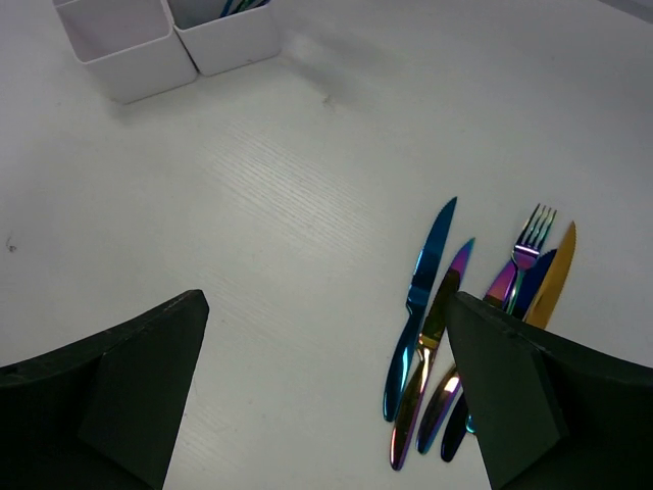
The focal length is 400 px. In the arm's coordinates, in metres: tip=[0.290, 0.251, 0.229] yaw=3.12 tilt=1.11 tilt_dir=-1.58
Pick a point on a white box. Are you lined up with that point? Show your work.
White box: at (232, 41)
Where the gripper would land, going straight down: (336, 327)
Error right in the picture ≈ -0.100 m
Error up in the picture ≈ 0.277 m
Picture right, in the arm's axes = (cos(yaw), sin(yaw)) = (cos(3.12), sin(3.12)) = (-1.000, 0.022)
Picture up, in the arm's axes = (-sin(yaw), cos(yaw)) = (-0.022, -1.000)
Move = error right * picture right + error up * picture up = -0.100 * (-1.000, 0.022) + 0.277 * (-0.022, -1.000) = (0.094, -0.279) m
Goal = tip + move = (0.290, 0.251) + (0.094, -0.279) = (0.384, -0.028) m
Distance to move = sqrt(0.094^2 + (-0.279)^2) = 0.294 m
Lined up (within 0.02 m)? 0.294 >= 0.02, so no
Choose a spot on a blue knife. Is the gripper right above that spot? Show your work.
Blue knife: at (430, 257)
Where the gripper would land, going straight down: (336, 327)
Error right in the picture ≈ 0.088 m
Error up in the picture ≈ 0.064 m
Picture right, in the arm's axes = (cos(yaw), sin(yaw)) = (cos(3.12), sin(3.12)) = (-1.000, 0.022)
Picture up, in the arm's axes = (-sin(yaw), cos(yaw)) = (-0.022, -1.000)
Move = error right * picture right + error up * picture up = 0.088 * (-1.000, 0.022) + 0.064 * (-0.022, -1.000) = (-0.089, -0.062) m
Goal = tip + move = (0.290, 0.251) + (-0.089, -0.062) = (0.201, 0.189) m
Distance to move = sqrt((-0.089)^2 + (-0.062)^2) = 0.108 m
Lined up (within 0.02 m)? 0.108 >= 0.02, so no
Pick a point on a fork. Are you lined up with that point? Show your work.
Fork: at (526, 249)
Where the gripper would land, going straight down: (336, 327)
Error right in the picture ≈ 0.179 m
Error up in the picture ≈ 0.070 m
Picture right, in the arm's axes = (cos(yaw), sin(yaw)) = (cos(3.12), sin(3.12)) = (-1.000, 0.022)
Picture up, in the arm's axes = (-sin(yaw), cos(yaw)) = (-0.022, -1.000)
Move = error right * picture right + error up * picture up = 0.179 * (-1.000, 0.022) + 0.070 * (-0.022, -1.000) = (-0.181, -0.066) m
Goal = tip + move = (0.290, 0.251) + (-0.181, -0.066) = (0.109, 0.185) m
Distance to move = sqrt((-0.181)^2 + (-0.066)^2) = 0.193 m
Lined up (within 0.02 m)? 0.193 >= 0.02, so no
